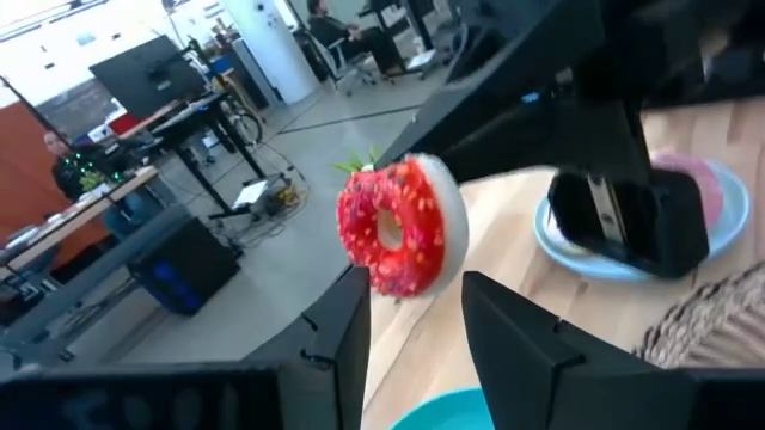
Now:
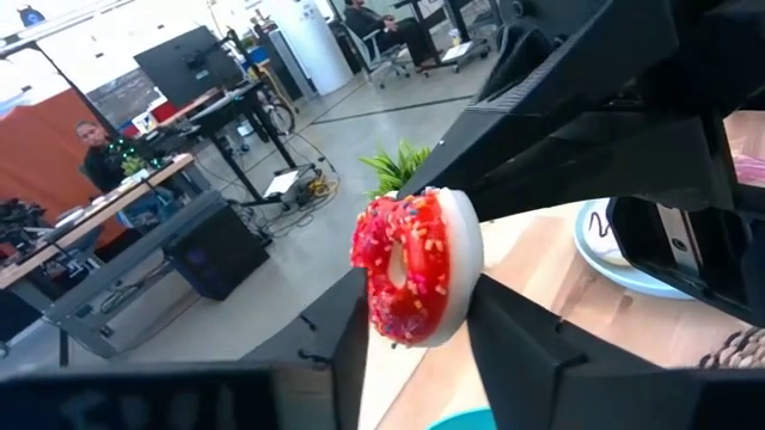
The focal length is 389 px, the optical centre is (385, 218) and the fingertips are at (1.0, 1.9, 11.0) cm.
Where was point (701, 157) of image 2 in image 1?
[623, 136]
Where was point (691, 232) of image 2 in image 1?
[616, 203]
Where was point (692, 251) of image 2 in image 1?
[617, 221]
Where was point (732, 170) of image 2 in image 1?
[645, 151]
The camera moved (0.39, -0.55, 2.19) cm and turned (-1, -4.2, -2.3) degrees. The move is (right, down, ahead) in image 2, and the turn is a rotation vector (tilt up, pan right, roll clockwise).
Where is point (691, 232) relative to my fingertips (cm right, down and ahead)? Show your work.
In image 1: (616, 203)
Lens distortion: small
Corrected for the turn = (616, 203) rotated by (1, 4.2, 2.3) degrees = (657, 206)
Disparity in x = 657 - 691 = -34 px
Pixels from centre = 657 - 385 = 272 px
Depth = (focal length · move right - pixels from centre · move ahead) / disparity = (389 · 0.39 - 272 · 2.19) / (-34) = (151.71 - 595.68) / (-34) = -443.97 / (-34) = 13.1 cm
Right of the camera = (x - centre x) · depth / focal length = (691 - 385) · 13.1 / 389 = 10.3 cm
Down from the camera = (y - centre y) · depth / focal length = (232 - 218) · 13.1 / 389 = 0.5 cm
From the fingertips = (right, down, depth) - fingertips = (10.3, 0.5, 13.1) - (1.0, 1.9, 11.0) = (9.3, -1.4, 2.1) cm
If I closed now, would that point be between the fingertips? no
